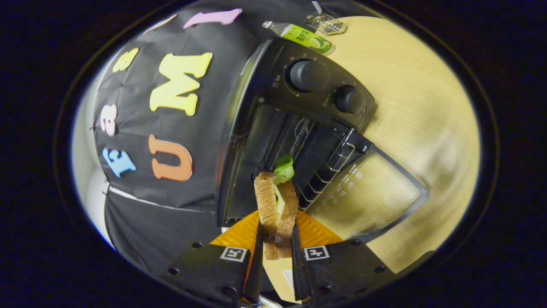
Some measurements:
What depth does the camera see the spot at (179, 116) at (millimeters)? Approx. 505 mm
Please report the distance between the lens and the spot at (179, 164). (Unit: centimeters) Approx. 61.6 cm
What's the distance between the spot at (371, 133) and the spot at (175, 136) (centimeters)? Approx. 75.9 cm
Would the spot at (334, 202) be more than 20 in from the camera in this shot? Nope
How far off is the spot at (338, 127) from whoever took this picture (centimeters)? Approx. 16.2 cm
